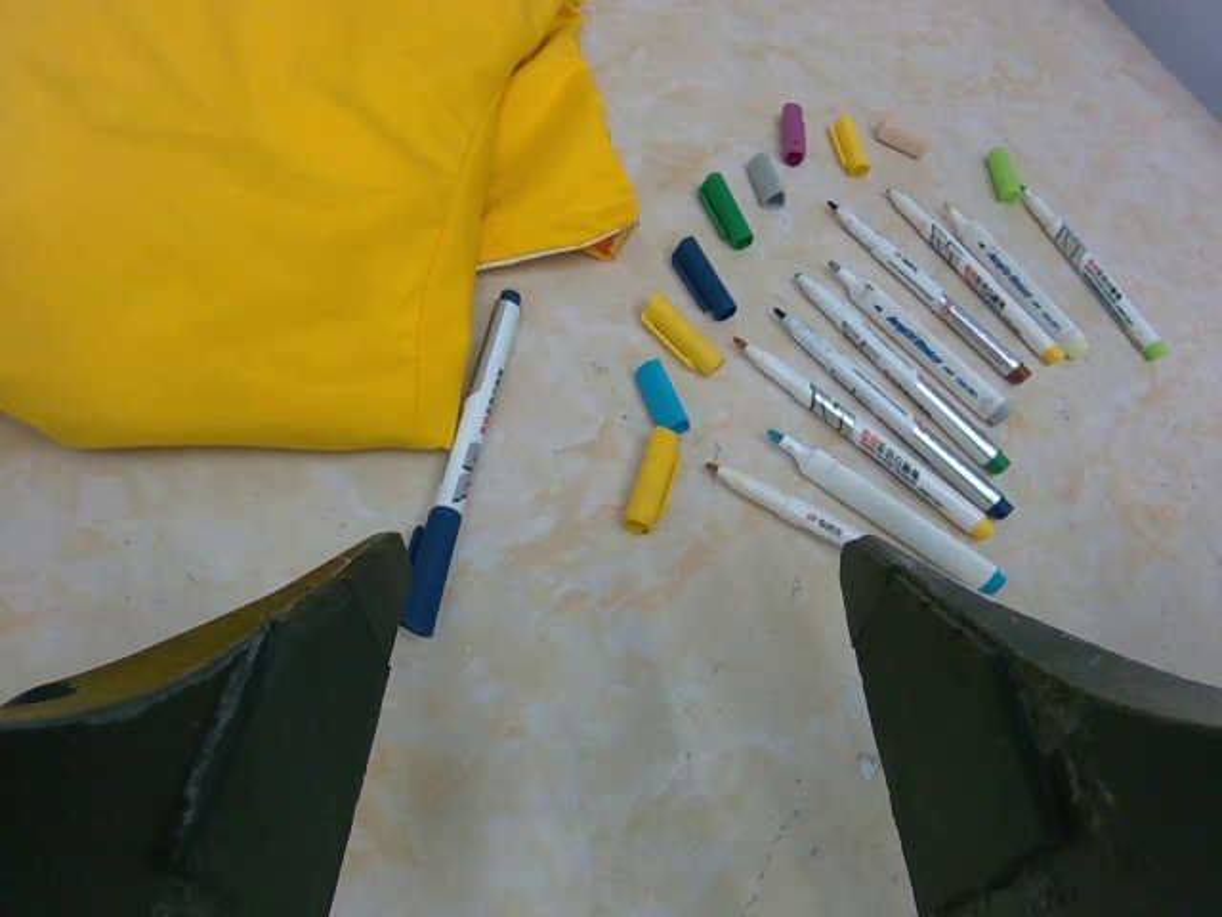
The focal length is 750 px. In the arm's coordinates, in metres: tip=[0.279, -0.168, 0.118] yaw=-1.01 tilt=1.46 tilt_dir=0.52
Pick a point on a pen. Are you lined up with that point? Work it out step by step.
Pen: pixel (430, 549)
Going straight down, the gripper lands at: (537, 696)
Error right in the image ≈ -0.039 m
Error up in the image ≈ 0.039 m
Image right, in the arm's axes = (cos(yaw), sin(yaw)) = (cos(-1.01), sin(-1.01)) = (0.532, -0.847)
Image up, in the arm's axes = (-sin(yaw), cos(yaw)) = (0.847, 0.532)
Move = error right × image right + error up × image up = -0.039 × (0.532, -0.847) + 0.039 × (0.847, 0.532) = (0.012, 0.054) m
Target = tip + move = (0.279, -0.168) + (0.012, 0.054) = (0.291, -0.114) m
Length of the move = √(0.012² + 0.054²) = 0.055 m
Lined up (within 0.02 m)? 0.055 ≥ 0.02, so no
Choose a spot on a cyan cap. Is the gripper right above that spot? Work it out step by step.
Cyan cap: pixel (659, 396)
Going straight down, the gripper lands at: (537, 696)
Error right in the image ≈ 0.038 m
Error up in the image ≈ 0.115 m
Image right, in the arm's axes = (cos(yaw), sin(yaw)) = (cos(-1.01), sin(-1.01)) = (0.532, -0.847)
Image up, in the arm's axes = (-sin(yaw), cos(yaw)) = (0.847, 0.532)
Move = error right × image right + error up × image up = 0.038 × (0.532, -0.847) + 0.115 × (0.847, 0.532) = (0.118, 0.029) m
Target = tip + move = (0.279, -0.168) + (0.118, 0.029) = (0.397, -0.139) m
Length of the move = √(0.118² + 0.029²) = 0.122 m
Lined up (within 0.02 m)? 0.122 ≥ 0.02, so no
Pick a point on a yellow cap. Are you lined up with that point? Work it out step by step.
Yellow cap: pixel (659, 469)
Going straight down, the gripper lands at: (537, 696)
Error right in the image ≈ 0.037 m
Error up in the image ≈ 0.082 m
Image right, in the arm's axes = (cos(yaw), sin(yaw)) = (cos(-1.01), sin(-1.01)) = (0.532, -0.847)
Image up, in the arm's axes = (-sin(yaw), cos(yaw)) = (0.847, 0.532)
Move = error right × image right + error up × image up = 0.037 × (0.532, -0.847) + 0.082 × (0.847, 0.532) = (0.089, 0.012) m
Target = tip + move = (0.279, -0.168) + (0.089, 0.012) = (0.368, -0.156) m
Length of the move = √(0.089² + 0.012²) = 0.090 m
Lined up (within 0.02 m)? 0.090 ≥ 0.02, so no
